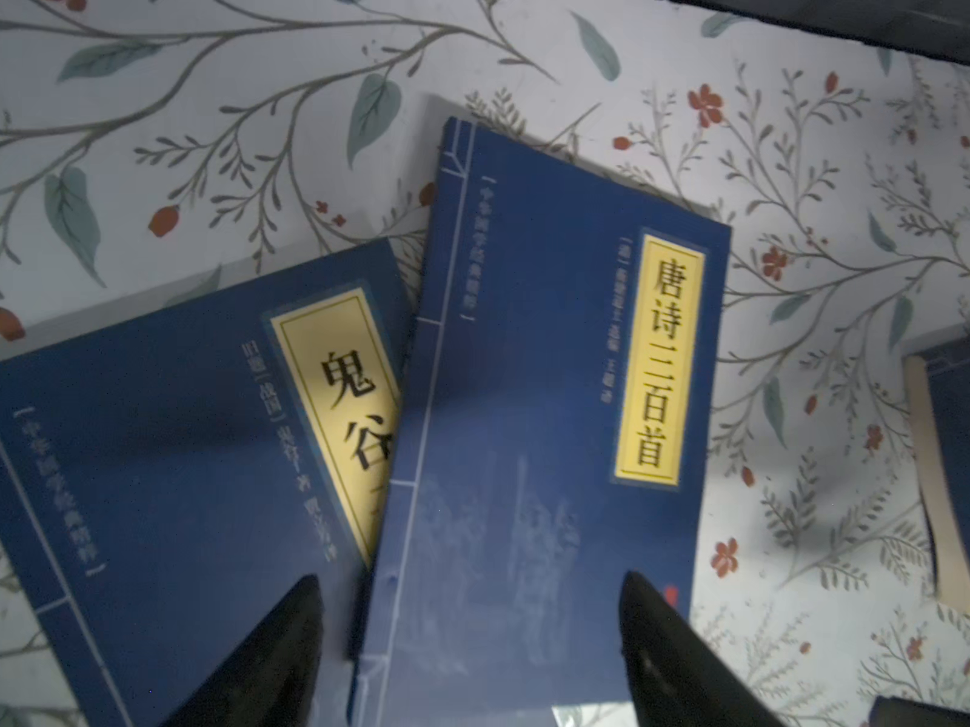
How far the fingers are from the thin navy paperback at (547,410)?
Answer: About 69 millimeters.
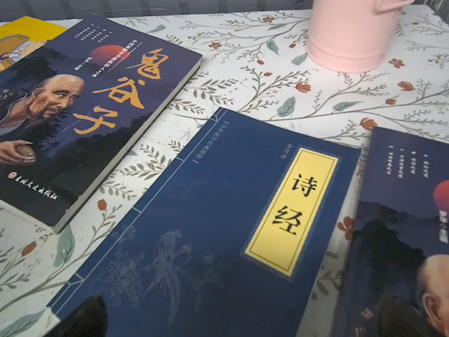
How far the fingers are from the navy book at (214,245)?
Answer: About 86 millimeters.
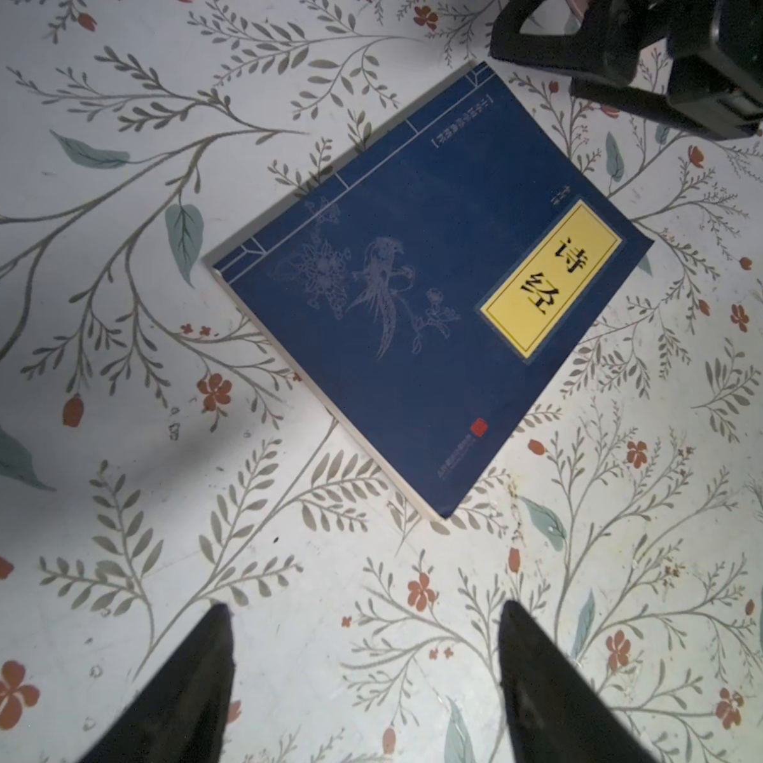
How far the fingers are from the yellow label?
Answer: About 176 millimeters.
